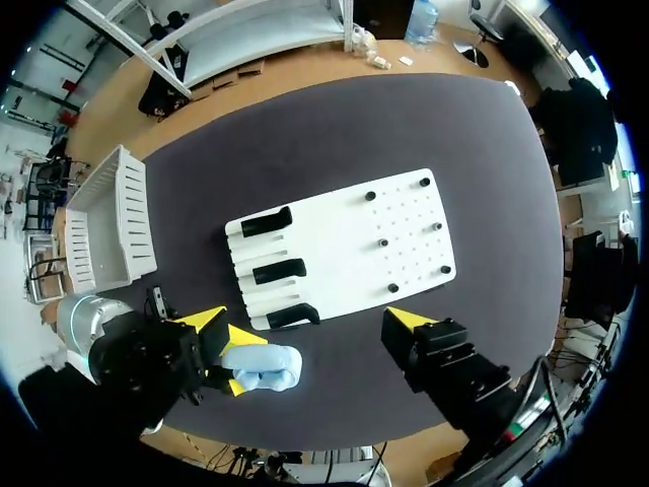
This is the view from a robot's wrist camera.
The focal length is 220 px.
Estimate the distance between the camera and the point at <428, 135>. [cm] The point at <428, 135> sits about 26.1 cm away.
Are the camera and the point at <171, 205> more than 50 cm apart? nope
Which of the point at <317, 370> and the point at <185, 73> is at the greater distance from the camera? The point at <185, 73> is the farther one.
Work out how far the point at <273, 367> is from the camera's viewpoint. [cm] The point at <273, 367> sits about 11.1 cm away.
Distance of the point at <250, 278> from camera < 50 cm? yep
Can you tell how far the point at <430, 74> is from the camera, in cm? It's roughly 25.8 cm from the lens.
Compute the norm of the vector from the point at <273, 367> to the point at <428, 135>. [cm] My estimate is 33.9 cm.
